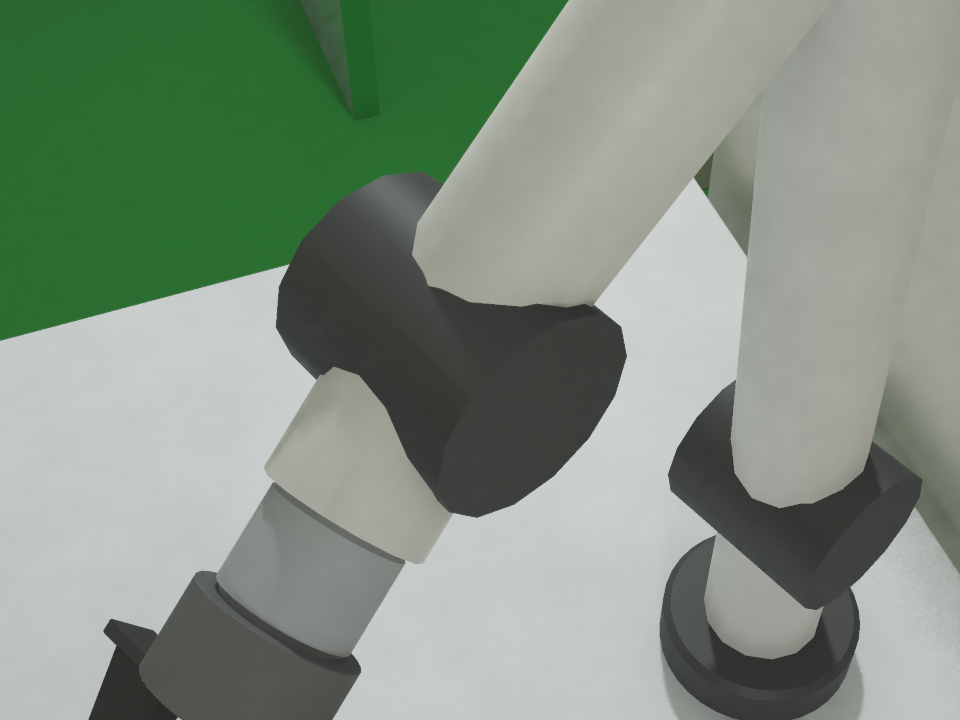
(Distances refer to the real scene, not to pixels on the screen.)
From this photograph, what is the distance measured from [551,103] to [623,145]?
0.99 inches

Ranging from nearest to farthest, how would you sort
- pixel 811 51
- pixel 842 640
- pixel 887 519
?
1. pixel 811 51
2. pixel 887 519
3. pixel 842 640

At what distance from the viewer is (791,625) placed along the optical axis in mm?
734

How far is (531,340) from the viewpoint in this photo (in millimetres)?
429

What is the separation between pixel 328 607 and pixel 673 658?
36.9cm

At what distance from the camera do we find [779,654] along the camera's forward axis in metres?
0.756

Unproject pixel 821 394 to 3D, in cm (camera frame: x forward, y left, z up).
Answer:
(57.3, -14.0, -1.4)

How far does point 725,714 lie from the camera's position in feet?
2.528

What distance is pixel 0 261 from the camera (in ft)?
7.271

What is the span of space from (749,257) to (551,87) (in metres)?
0.171

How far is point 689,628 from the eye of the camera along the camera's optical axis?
772mm

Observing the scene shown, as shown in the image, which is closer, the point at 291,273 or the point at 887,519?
the point at 291,273

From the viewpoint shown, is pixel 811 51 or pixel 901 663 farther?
pixel 901 663

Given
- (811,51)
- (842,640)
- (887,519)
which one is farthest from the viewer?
(842,640)

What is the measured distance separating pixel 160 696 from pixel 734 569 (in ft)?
1.149

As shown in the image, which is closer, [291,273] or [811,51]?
[811,51]

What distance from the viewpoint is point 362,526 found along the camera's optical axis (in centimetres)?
45.0

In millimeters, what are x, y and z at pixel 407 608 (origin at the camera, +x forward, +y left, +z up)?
(824, 43, -147)

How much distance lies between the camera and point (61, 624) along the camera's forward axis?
82.3cm

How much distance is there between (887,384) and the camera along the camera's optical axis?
924 millimetres

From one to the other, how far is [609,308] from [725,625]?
28.7 centimetres

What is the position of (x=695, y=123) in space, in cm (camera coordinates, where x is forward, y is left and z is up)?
(40.7, -6.3, 6.9)

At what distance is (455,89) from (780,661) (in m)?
1.833
